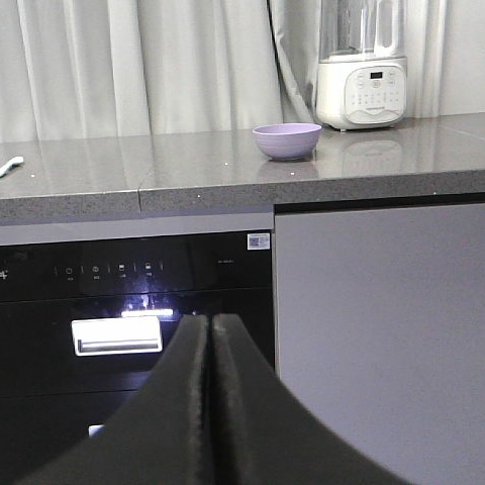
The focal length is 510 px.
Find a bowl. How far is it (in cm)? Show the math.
Pixel: (288, 139)
Edges: (256, 141), (317, 141)
Size in the image = 317 - 256 = 61 px
Actual size ≈ 11.6 cm
Distance from the camera = focal length * actual size / size in the image = 510 * 11.6 / 61 = 97.0 cm
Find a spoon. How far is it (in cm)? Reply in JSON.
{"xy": [5, 167], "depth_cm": 106.3}
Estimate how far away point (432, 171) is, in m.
0.84
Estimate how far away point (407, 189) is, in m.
0.84
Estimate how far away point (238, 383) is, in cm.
8.7
